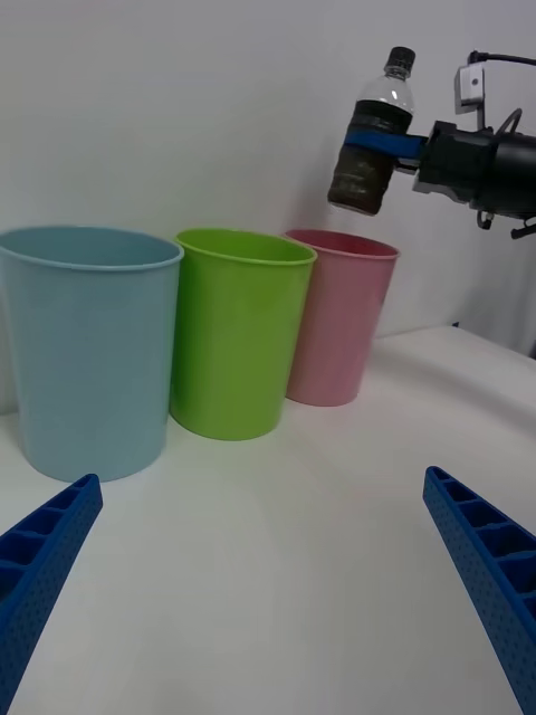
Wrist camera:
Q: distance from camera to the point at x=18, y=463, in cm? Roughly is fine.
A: It's about 42cm away.
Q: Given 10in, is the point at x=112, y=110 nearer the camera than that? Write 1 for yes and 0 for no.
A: 0
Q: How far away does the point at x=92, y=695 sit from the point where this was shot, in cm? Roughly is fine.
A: About 26cm.
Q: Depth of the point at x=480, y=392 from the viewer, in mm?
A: The camera is 692mm from the point at x=480, y=392.
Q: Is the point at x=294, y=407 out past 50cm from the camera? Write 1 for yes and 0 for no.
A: 1
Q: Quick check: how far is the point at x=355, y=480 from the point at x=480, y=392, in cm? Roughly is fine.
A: About 35cm.
